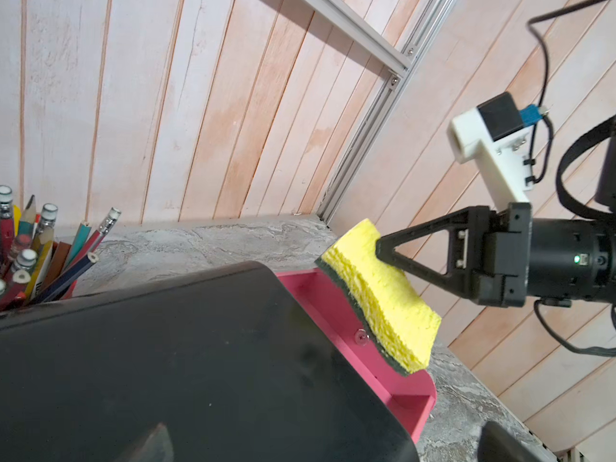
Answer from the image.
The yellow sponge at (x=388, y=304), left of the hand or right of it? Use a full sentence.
To line up with the yellow sponge at (x=388, y=304), the gripper must shift right.
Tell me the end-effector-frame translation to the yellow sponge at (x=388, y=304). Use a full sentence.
Using the gripper's own axes, the move from the fingertips to the yellow sponge at (x=388, y=304) is 5.0 cm to the right, 5.2 cm down and 13.8 cm forward.
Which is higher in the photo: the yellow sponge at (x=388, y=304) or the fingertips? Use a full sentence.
In the photo, the yellow sponge at (x=388, y=304) appears higher than the fingertips.
